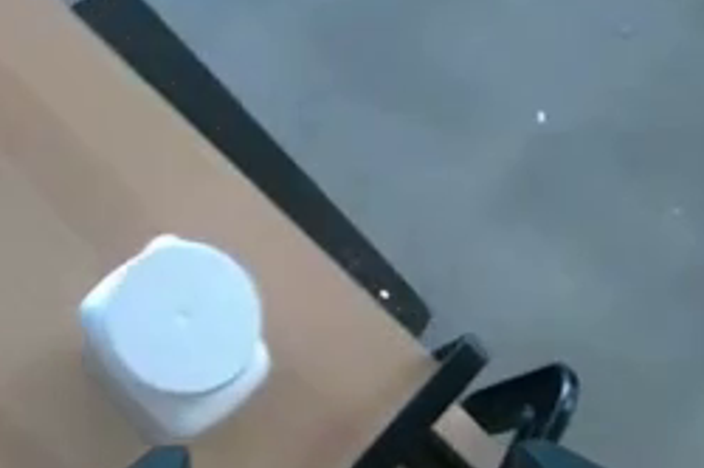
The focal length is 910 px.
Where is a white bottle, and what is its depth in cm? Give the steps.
Location: (170, 311)
Edge pixels: (124, 262), (237, 407)
Size in the image = √((237 - 124)² + (407 - 262)²) = 184 px
Physical size ≈ 4.8 cm
Depth = focal length · physical size / size in the image = 910 · 4.8 / 184 = 23.7 cm
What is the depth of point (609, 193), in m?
1.515
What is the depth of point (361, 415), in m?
0.317
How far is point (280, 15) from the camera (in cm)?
146.5
